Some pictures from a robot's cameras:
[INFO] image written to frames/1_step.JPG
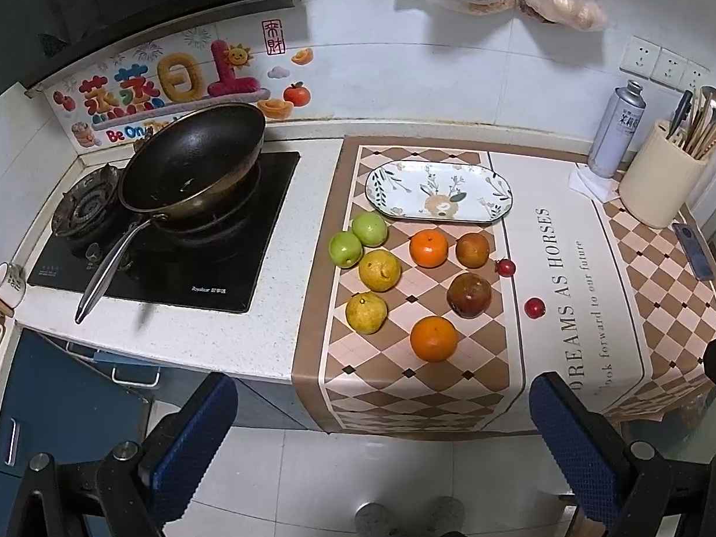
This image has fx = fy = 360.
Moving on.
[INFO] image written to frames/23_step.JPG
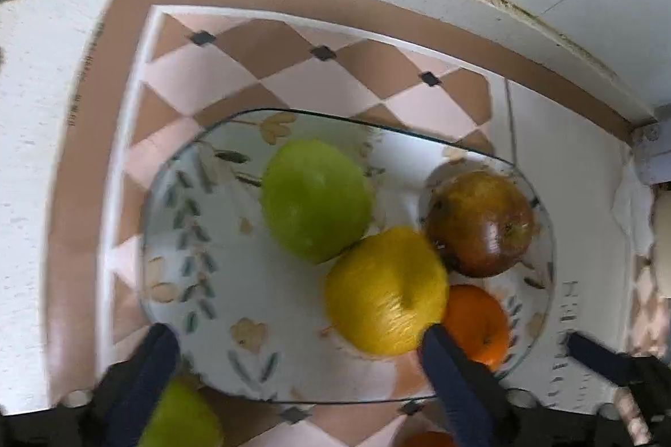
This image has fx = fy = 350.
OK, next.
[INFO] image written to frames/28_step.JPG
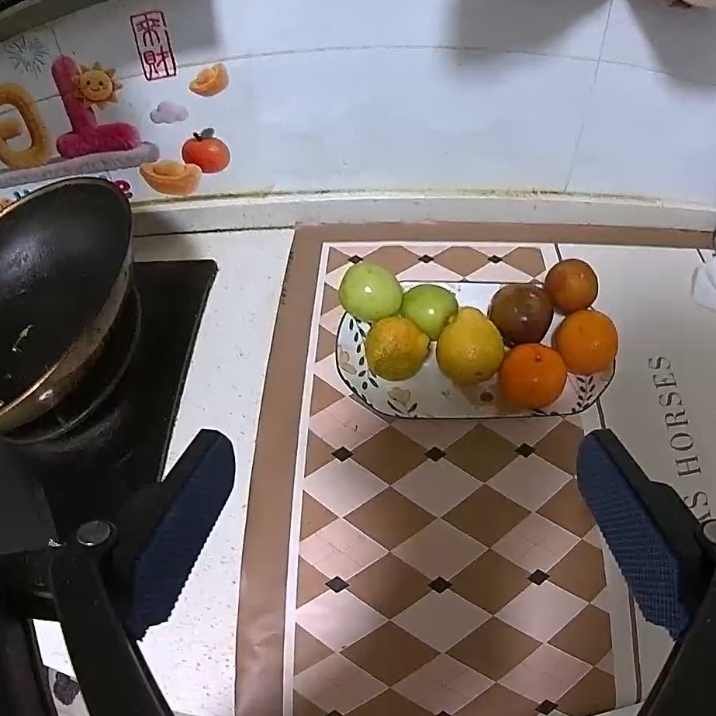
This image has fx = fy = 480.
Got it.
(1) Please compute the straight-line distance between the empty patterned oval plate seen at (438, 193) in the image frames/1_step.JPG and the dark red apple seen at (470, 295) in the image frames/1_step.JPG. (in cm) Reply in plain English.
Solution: That's roughly 25.4 cm.
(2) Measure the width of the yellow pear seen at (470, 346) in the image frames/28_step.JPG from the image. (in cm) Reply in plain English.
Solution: Around 6.2 cm across.
